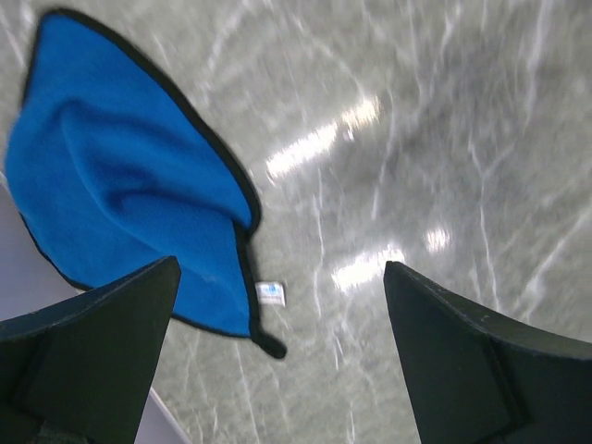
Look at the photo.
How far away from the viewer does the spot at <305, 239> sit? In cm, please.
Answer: 30.5 cm, roughly.
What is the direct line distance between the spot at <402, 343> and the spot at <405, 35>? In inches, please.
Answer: It comes to 8.3 in.
